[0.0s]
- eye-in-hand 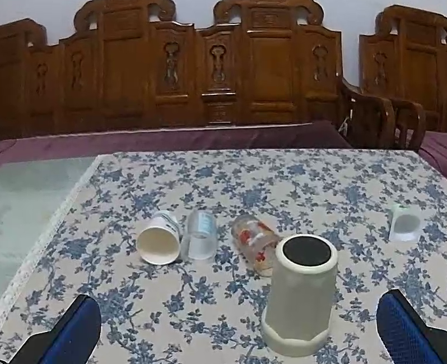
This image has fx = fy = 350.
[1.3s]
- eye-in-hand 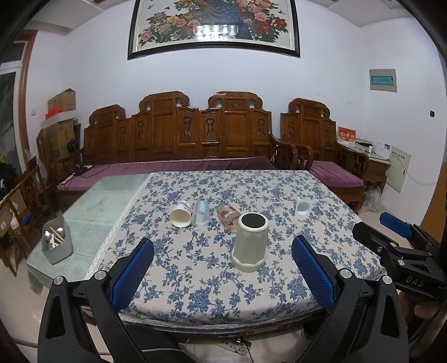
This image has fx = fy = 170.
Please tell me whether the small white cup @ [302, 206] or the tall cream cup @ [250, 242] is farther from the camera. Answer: The small white cup sits farther back.
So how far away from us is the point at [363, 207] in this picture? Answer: I'd say 140 cm.
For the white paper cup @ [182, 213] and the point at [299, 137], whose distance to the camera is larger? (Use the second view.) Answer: I'd go with the point at [299, 137].
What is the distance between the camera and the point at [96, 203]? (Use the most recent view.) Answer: Approximately 67 cm.
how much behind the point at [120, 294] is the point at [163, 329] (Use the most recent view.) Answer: The point at [163, 329] sits 24 cm further back.
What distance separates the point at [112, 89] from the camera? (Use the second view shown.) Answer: That's 135 cm.
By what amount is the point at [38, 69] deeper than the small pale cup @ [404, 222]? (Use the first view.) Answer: Close to 100 cm.
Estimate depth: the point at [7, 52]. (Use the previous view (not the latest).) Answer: Close to 154 cm.
